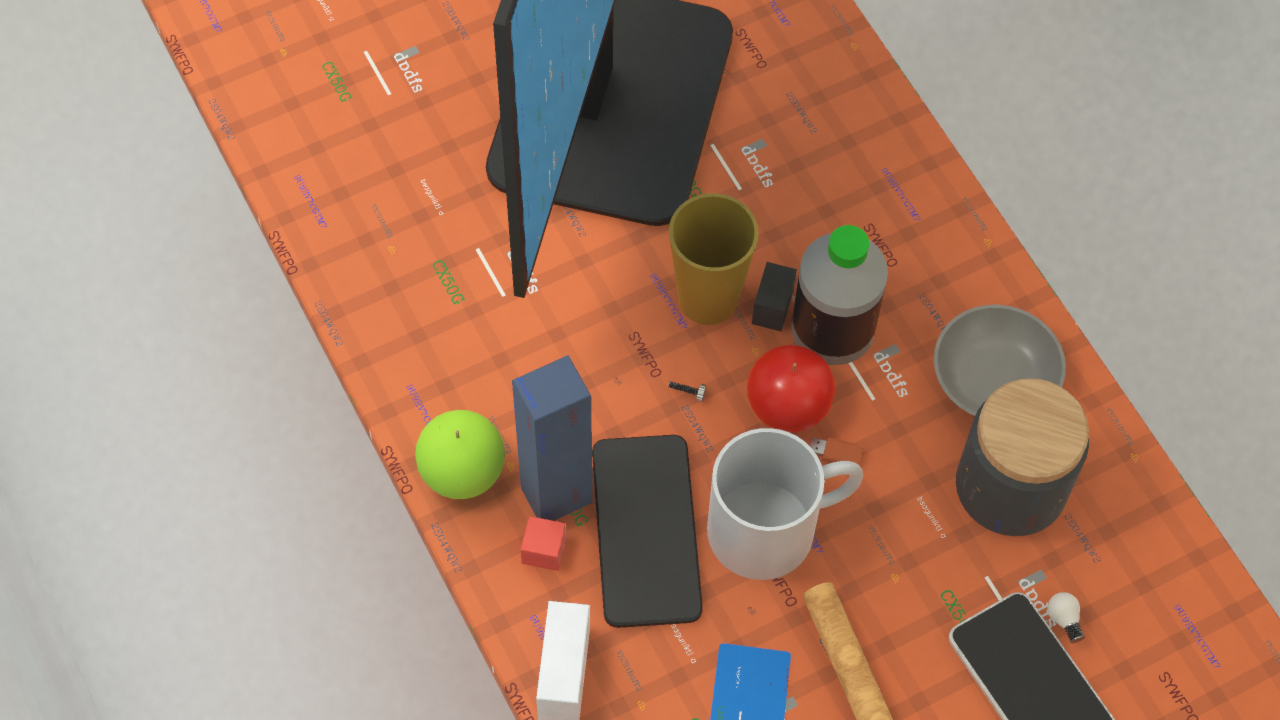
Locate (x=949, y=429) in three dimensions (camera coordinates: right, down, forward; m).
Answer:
(0.242, 0.054, 1.787)

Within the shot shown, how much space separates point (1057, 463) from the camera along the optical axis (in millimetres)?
1653

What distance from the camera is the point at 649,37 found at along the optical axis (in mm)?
1939

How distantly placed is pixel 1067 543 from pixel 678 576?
0.30m

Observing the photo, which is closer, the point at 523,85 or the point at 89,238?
the point at 523,85

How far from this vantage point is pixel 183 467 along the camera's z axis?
2445 millimetres

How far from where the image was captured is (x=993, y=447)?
5.439 ft

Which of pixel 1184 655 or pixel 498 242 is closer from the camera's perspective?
pixel 1184 655

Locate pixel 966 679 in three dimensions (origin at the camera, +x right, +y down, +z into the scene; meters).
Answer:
(0.243, 0.237, 1.694)

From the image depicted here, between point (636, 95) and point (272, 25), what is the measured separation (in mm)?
320

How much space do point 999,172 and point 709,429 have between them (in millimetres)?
954

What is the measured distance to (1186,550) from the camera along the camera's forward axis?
1.74 meters

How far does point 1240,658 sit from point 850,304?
1.289 feet

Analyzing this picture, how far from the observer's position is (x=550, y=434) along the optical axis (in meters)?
1.61

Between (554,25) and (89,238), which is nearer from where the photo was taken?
(554,25)

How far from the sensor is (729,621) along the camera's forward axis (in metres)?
1.71

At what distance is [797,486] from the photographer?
173.6 centimetres
